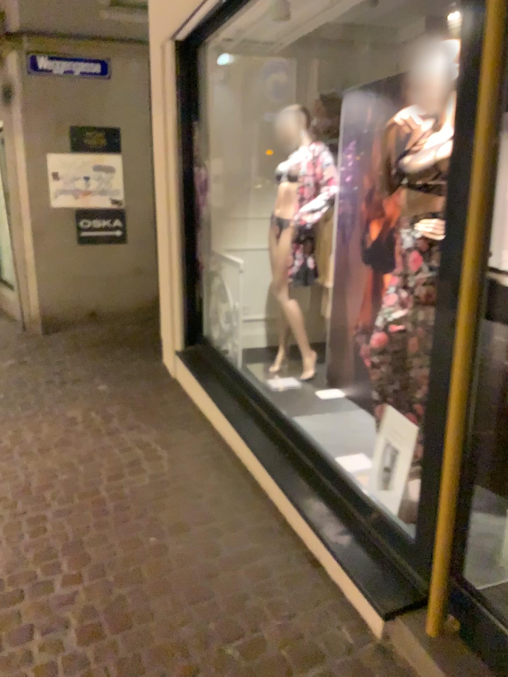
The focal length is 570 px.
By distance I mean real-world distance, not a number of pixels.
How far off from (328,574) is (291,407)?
4.57 ft

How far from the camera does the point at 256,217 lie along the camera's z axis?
14.3ft

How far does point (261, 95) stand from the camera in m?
4.10

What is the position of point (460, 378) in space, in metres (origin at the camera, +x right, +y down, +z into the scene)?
(0.52, 0.12, 1.42)

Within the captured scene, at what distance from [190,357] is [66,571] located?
2.35 meters

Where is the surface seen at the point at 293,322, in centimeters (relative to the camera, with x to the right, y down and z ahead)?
(28, -6, 391)

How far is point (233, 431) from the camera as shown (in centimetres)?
327

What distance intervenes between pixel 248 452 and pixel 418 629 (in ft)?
4.69

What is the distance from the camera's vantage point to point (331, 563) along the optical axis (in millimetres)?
2088

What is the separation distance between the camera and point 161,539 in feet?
7.74

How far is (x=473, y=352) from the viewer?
141 centimetres

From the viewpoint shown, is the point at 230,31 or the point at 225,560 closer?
the point at 225,560

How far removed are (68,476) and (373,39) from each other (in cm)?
361

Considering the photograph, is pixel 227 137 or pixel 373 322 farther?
pixel 227 137

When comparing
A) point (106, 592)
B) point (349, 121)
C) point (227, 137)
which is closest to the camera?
point (106, 592)

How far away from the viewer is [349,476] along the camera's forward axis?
91.7 inches

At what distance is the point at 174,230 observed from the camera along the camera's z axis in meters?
4.43

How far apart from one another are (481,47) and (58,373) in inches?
170

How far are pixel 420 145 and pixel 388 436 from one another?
3.83ft

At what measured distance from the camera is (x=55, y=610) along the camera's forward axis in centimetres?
198

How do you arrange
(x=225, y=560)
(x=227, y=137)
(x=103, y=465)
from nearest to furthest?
(x=225, y=560) < (x=103, y=465) < (x=227, y=137)

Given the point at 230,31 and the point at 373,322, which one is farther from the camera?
the point at 230,31

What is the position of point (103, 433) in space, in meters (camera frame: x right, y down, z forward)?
(-0.93, 0.64, 3.52)
